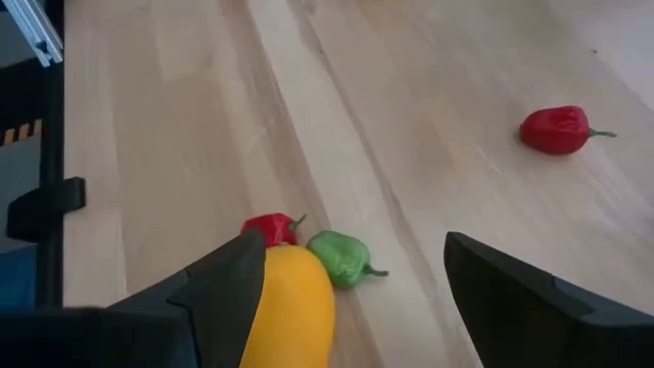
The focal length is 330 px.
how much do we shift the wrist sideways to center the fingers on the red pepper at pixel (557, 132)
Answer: Looks like 0.132 m to the right.
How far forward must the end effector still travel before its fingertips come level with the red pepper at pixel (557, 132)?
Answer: It's 0.109 m.
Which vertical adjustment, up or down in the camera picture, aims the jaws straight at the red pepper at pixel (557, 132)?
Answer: Up, toward the red pepper at pixel (557, 132).
